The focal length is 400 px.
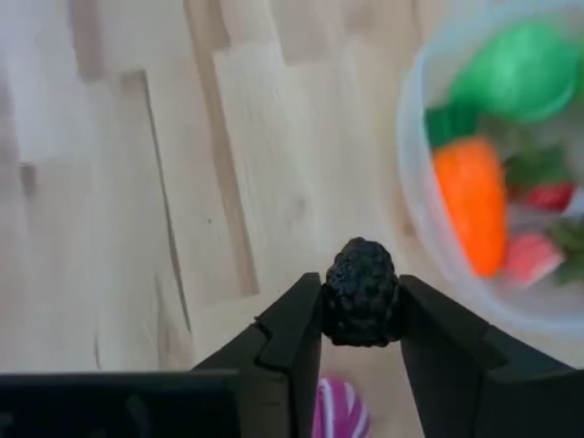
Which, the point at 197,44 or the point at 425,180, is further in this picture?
the point at 197,44

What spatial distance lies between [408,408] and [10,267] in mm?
248

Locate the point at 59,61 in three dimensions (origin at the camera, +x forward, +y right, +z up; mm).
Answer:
(266, -150, 102)

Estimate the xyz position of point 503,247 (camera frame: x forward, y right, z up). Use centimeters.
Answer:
(18.5, 10.3, -1.4)

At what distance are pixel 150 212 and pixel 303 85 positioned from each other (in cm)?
12.2

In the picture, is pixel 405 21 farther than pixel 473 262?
Yes

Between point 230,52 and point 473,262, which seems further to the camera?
point 230,52

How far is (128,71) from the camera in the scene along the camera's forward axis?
10.23 inches

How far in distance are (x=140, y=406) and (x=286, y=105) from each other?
226 mm

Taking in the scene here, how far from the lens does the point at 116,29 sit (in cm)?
26.5

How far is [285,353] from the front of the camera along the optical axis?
0.211 ft

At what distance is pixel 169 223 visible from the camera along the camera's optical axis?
0.794 feet

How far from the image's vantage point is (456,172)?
184 mm

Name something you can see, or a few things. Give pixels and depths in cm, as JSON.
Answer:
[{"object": "orange carrot", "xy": [473, 201], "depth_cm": 18.2}, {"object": "striped ball", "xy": [337, 408], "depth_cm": 17.6}]

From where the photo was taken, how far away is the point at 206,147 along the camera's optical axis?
0.247 metres

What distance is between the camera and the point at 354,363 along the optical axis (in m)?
0.219

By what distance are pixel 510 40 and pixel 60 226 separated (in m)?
0.273

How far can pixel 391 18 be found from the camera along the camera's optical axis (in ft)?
0.808
